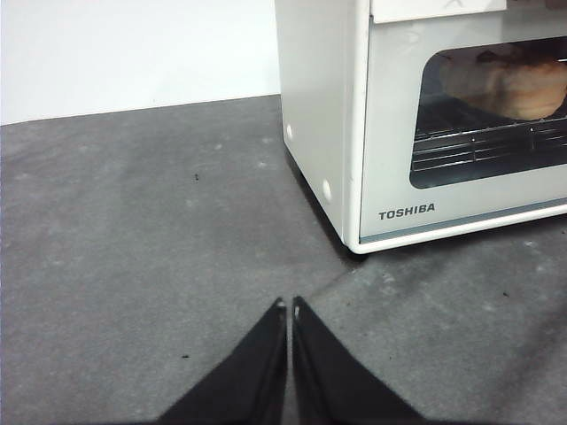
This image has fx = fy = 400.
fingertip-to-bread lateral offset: Right by 162 mm.
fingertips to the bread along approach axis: 183 mm.
